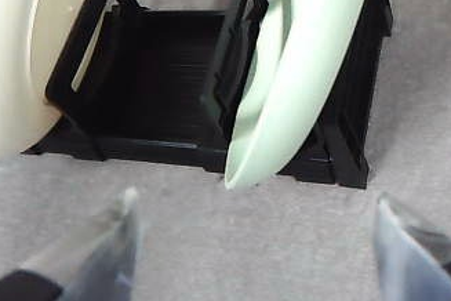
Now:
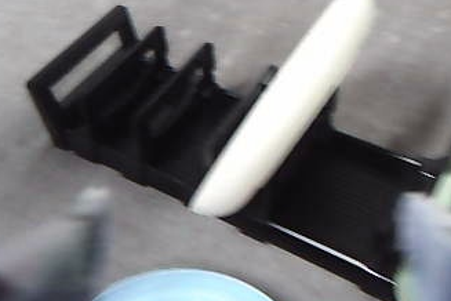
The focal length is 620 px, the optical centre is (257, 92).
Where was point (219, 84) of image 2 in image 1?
hidden
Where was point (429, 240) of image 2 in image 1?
on the gripper
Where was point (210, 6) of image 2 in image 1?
out of view
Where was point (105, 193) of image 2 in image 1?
out of view
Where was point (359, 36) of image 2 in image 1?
out of view
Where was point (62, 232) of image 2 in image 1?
on the gripper
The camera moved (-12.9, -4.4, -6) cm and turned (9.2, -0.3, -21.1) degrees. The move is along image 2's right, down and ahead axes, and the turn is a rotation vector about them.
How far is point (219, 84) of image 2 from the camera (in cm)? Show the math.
Match in image 1: hidden, so can't triangulate
Depth ≈ 59.6 cm
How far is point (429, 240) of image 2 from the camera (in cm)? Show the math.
Match in image 1: it moves with the camera, so can't triangulate
Depth ≈ 11.0 cm
